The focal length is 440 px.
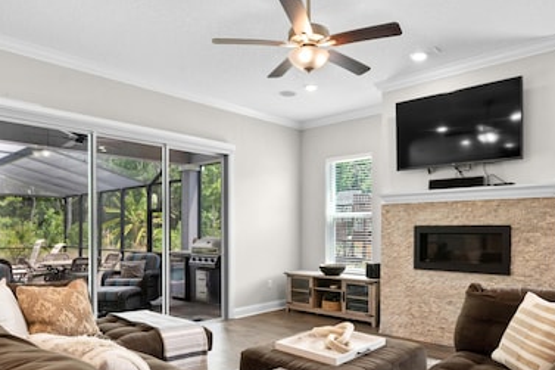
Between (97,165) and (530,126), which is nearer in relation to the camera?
(530,126)

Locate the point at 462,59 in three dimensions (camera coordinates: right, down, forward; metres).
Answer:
(1.86, -1.24, 4.29)

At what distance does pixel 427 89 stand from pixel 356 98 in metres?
1.15

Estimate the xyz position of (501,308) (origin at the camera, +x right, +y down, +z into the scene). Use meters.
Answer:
(1.34, 0.74, 2.40)

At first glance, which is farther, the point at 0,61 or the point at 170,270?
the point at 170,270

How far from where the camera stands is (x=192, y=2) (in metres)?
3.50

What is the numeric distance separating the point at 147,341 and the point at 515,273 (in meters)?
3.19

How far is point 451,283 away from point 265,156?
3277 mm

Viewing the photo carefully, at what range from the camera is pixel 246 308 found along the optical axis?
599cm

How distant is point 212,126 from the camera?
19.2 feet

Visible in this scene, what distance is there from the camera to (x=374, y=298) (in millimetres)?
5176

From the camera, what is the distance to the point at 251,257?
6133 millimetres

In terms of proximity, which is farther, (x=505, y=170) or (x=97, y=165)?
(x=97, y=165)

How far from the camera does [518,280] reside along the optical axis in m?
3.73

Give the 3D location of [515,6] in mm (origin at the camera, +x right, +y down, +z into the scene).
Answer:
(1832, -1357, 3286)

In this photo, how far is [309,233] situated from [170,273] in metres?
2.26

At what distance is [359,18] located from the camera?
11.7 ft

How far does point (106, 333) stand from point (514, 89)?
13.0ft

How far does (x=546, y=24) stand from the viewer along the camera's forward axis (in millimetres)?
3510

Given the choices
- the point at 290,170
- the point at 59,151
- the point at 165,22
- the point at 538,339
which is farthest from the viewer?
the point at 290,170

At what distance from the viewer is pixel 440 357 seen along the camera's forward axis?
3.73 m

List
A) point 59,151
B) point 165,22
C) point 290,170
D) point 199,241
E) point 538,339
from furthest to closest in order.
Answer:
point 290,170 > point 199,241 > point 59,151 > point 165,22 > point 538,339

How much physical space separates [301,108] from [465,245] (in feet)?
9.85
